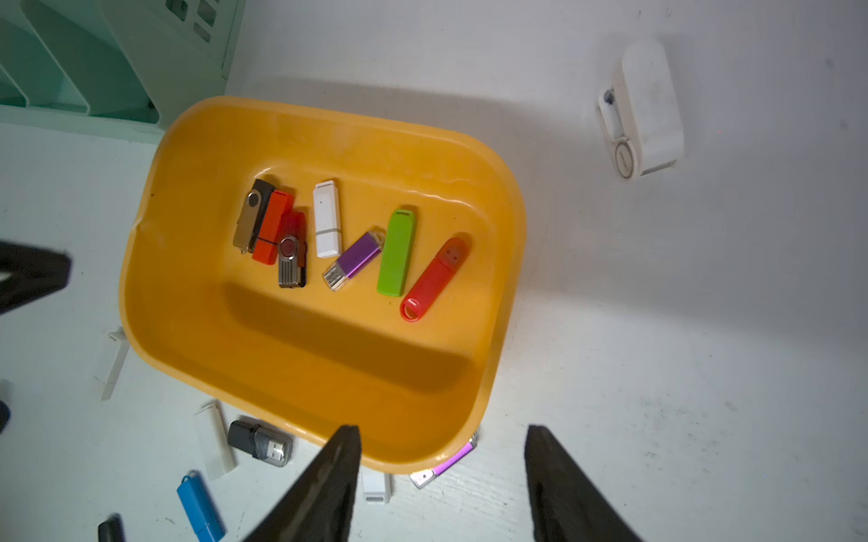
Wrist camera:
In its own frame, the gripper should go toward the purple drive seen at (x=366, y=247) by 50 millimeters left and 4 millimeters up.
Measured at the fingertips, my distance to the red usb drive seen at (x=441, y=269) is 121 millimeters.
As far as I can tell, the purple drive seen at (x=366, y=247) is 220 millimeters from the camera.
